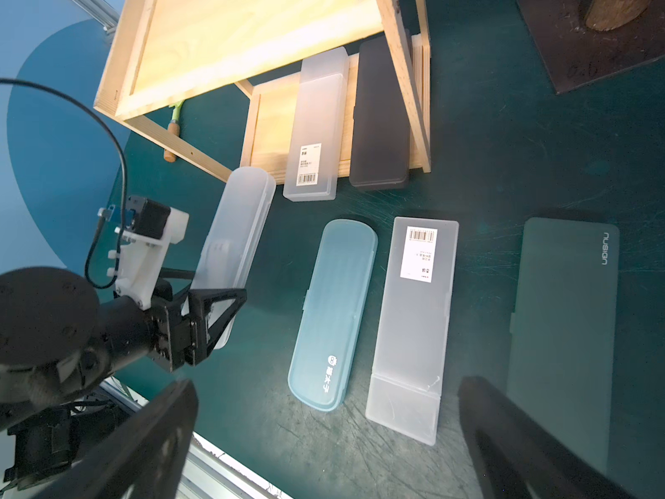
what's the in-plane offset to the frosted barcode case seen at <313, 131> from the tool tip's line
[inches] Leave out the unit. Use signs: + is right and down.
[-0.5, -1.4]
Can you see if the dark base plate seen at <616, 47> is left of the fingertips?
no
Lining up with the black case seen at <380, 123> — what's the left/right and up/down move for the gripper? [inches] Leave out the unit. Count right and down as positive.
[+2.8, -2.0]
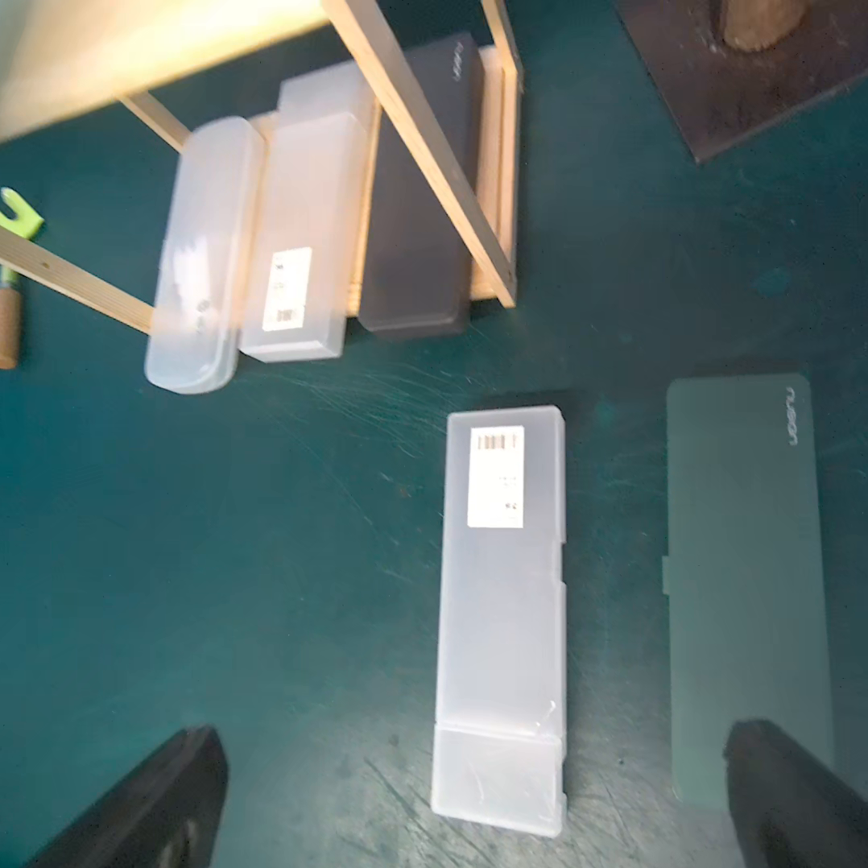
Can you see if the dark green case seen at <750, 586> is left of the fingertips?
no
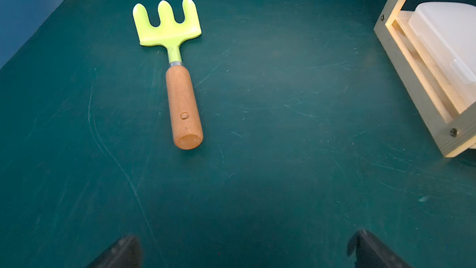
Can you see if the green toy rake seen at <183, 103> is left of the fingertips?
yes
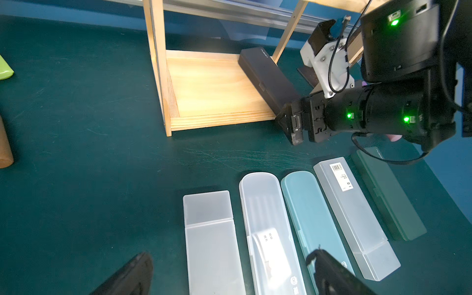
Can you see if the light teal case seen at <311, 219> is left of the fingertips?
no
